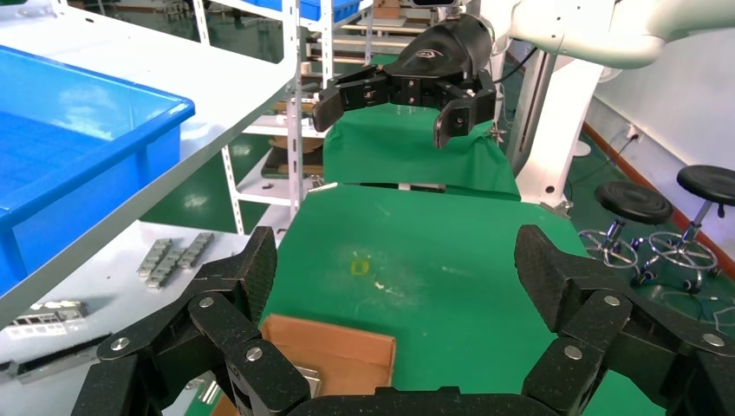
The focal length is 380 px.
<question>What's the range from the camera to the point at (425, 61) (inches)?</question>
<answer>The point at (425, 61) sits about 13.3 inches away.</answer>
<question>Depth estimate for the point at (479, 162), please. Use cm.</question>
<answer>Maybe 137.1 centimeters.</answer>
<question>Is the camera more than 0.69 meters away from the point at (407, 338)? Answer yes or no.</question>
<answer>No</answer>
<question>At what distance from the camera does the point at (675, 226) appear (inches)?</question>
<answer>It's about 96.1 inches away.</answer>
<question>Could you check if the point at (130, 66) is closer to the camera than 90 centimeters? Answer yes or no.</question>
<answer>Yes</answer>
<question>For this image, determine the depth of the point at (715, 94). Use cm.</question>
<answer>Somewhere near 234.2 centimeters.</answer>
